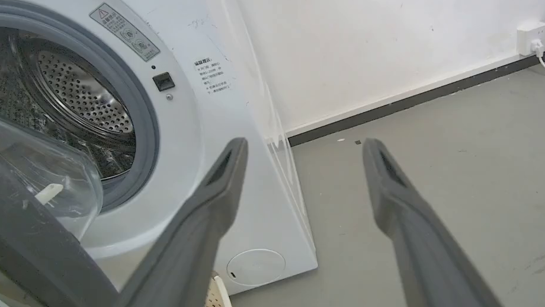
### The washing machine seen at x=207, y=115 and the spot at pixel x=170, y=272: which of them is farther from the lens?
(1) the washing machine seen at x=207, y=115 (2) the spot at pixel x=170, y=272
1

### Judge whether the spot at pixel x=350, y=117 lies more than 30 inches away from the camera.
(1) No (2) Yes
2

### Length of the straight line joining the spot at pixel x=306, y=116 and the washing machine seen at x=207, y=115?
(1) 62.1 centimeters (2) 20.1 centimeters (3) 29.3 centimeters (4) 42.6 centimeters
1

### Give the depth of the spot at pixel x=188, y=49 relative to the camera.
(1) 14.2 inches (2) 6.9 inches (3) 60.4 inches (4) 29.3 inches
1

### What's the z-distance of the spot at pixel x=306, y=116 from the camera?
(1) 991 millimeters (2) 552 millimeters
1

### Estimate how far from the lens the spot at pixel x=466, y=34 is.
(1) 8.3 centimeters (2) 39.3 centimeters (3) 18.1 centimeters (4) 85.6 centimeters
4

